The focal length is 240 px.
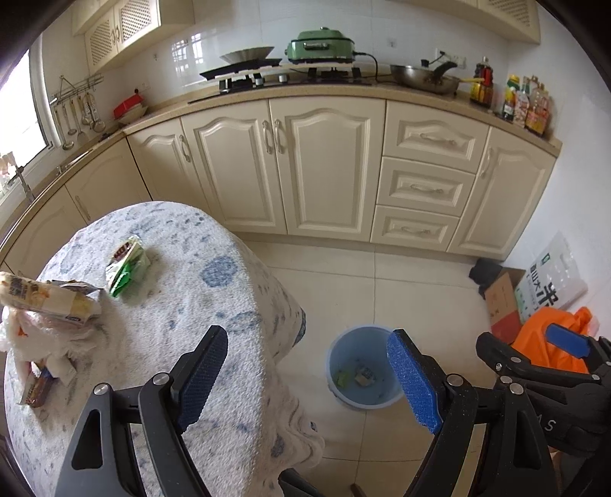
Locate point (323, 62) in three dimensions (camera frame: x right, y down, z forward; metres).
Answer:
(0.065, -0.748, 0.628)

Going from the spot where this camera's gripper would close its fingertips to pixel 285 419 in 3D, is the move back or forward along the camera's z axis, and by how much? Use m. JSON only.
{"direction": "forward", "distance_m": 0.044}

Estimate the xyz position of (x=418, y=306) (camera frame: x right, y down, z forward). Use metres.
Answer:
(0.500, 0.173, 0.975)

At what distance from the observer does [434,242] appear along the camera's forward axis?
1031 mm

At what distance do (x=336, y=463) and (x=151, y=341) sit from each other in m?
0.757

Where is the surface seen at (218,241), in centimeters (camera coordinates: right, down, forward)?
(-10.0, -3.1, 26.1)

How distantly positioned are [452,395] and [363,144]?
0.860m

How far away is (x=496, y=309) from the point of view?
827mm

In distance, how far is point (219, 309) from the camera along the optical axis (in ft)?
0.659

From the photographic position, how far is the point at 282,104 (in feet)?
2.257

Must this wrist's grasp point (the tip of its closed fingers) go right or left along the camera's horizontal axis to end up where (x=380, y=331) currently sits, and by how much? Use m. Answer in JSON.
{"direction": "right", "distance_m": 0.218}

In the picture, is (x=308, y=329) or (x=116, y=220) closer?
(x=116, y=220)

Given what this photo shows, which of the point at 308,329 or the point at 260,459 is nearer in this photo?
the point at 260,459

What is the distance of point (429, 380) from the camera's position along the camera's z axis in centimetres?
7.3

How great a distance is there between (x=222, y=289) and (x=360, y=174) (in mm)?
801

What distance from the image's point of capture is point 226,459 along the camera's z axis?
116mm

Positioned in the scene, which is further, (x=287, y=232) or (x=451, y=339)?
(x=287, y=232)

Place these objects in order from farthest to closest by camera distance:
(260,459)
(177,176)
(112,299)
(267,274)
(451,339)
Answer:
(177,176) → (451,339) → (267,274) → (112,299) → (260,459)

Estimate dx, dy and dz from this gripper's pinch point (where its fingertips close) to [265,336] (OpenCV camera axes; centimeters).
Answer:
(-3.3, 2.1, 5.7)

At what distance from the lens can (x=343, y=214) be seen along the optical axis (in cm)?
103.0

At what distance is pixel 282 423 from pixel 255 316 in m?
0.093

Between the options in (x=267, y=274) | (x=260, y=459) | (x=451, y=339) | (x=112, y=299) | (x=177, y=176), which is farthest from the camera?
(x=177, y=176)

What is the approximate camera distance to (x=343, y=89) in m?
0.611

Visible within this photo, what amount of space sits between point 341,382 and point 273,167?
85.5cm

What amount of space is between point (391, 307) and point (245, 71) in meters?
1.189

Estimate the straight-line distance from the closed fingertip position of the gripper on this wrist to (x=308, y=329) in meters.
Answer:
0.843

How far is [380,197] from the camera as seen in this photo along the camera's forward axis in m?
0.917
